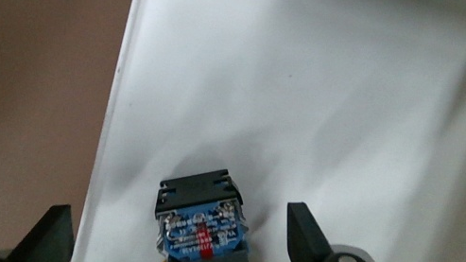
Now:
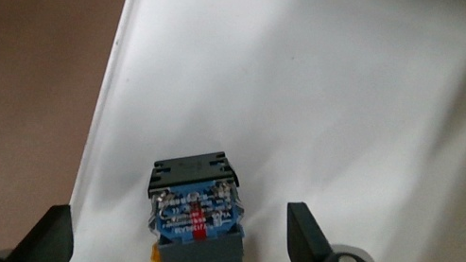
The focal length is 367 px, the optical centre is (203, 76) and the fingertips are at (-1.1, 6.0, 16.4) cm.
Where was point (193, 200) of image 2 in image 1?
[199, 221]
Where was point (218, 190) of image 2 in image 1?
[223, 210]
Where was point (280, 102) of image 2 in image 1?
[278, 115]
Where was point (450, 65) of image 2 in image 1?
[447, 70]
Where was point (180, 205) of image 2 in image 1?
[186, 226]
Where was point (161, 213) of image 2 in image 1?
[168, 234]
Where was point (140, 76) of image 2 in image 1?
[142, 100]
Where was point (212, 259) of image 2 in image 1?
out of view
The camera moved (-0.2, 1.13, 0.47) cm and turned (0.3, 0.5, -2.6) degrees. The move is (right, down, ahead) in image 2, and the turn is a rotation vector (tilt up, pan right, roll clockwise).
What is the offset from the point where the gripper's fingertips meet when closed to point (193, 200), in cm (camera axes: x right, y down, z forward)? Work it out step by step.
Match in image 1: (199, 221)
Lens distortion: small
Without the rotation = (199, 221) rotated by (-0.3, -0.5, 2.6) degrees = (189, 223)
Shift in y = 223 - 200 = 23 px
Pixels from centre = 223 - 76 = 147 px
Depth = (focal length * move down - pixels from centre * move ahead) / shift = (367 * 1.13 - 147 * 0.47) / 23 = (414.71 - 69.09) / 23 = 345.62 / 23 = 15.0 cm
Right of the camera = (x - centre x) * depth / focal length = (193 - 203) * 15.0 / 367 = -0.4 cm
Down from the camera = (y - centre y) * depth / focal length = (200 - 76) * 15.0 / 367 = 5.1 cm
From the fingertips = (right, down, depth) - fingertips = (-0.4, 5.1, 15.0) - (-1.1, 6.0, 16.4) = (0.7, -0.9, -1.4) cm
Would closing now pinch that exact spot? yes
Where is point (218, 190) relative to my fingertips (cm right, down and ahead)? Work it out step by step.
Match in image 1: (223, 210)
Lens distortion: small
Without the rotation = (223, 210) rotated by (-0.3, -0.5, 2.6) degrees = (214, 213)
Shift in y = 213 - 190 = 23 px
Pixels from centre = 213 - 76 = 137 px
Depth = (focal length * move down - pixels from centre * move ahead) / shift = (367 * 1.13 - 137 * 0.47) / 23 = (414.71 - 64.39) / 23 = 350.32 / 23 = 15.2 cm
Right of the camera = (x - centre x) * depth / focal length = (218 - 203) * 15.2 / 367 = 0.6 cm
Down from the camera = (y - centre y) * depth / focal length = (190 - 76) * 15.2 / 367 = 4.7 cm
From the fingertips = (right, down, depth) - fingertips = (0.6, 4.7, 15.2) - (-1.1, 6.0, 16.4) = (1.7, -1.3, -1.2) cm
Would closing now pinch that exact spot? maybe
